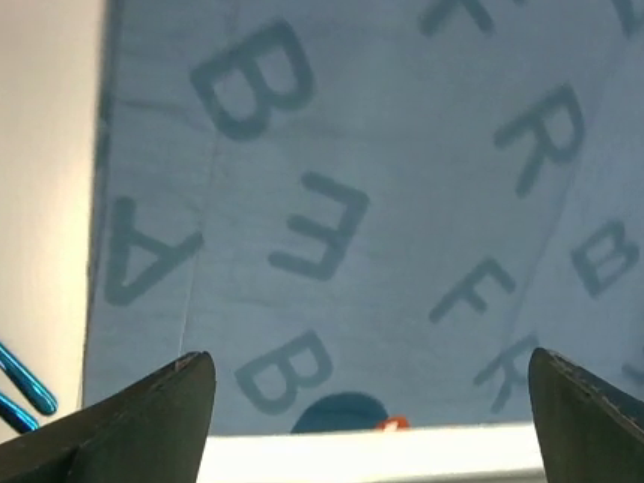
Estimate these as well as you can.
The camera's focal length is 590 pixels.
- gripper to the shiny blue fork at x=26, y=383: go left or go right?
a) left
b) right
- a
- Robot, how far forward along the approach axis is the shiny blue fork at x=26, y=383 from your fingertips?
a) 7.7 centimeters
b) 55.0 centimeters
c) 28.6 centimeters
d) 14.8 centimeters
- a
